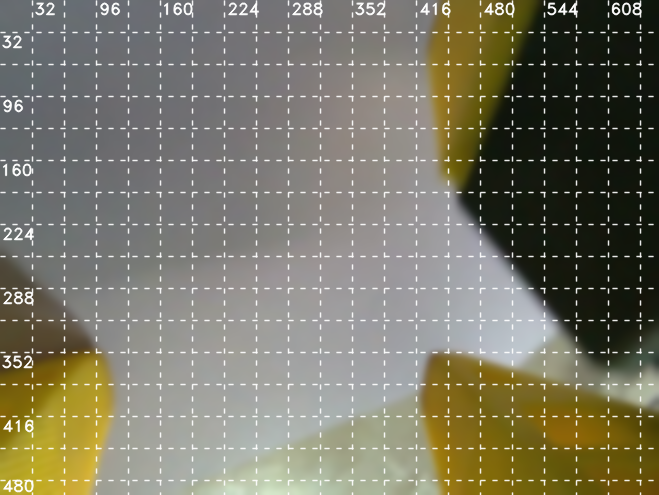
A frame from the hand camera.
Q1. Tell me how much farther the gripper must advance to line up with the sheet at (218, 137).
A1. Estimated 1.8cm.

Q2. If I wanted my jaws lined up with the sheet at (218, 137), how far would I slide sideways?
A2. Around 0.9cm to the left.

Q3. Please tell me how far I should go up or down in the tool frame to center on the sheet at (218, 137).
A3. Nudge it 4.0cm up.

